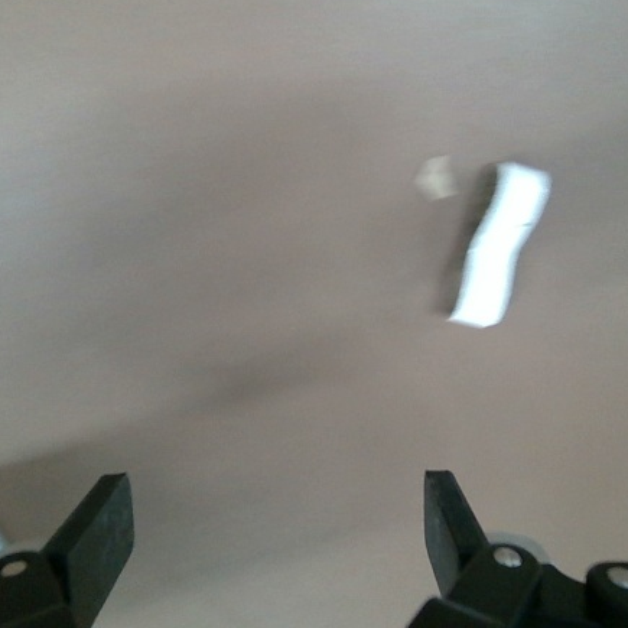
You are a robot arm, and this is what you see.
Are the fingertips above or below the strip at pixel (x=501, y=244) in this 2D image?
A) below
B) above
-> A
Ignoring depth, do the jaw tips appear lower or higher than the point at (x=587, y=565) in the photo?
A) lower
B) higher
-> B
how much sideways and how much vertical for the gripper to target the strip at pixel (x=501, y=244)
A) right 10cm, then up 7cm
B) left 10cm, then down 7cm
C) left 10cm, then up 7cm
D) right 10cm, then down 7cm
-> A
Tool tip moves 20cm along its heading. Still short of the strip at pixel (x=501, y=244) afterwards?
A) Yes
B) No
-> B
